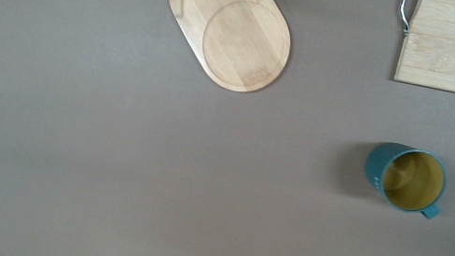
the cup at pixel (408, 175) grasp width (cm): 10.6
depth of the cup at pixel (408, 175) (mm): 530
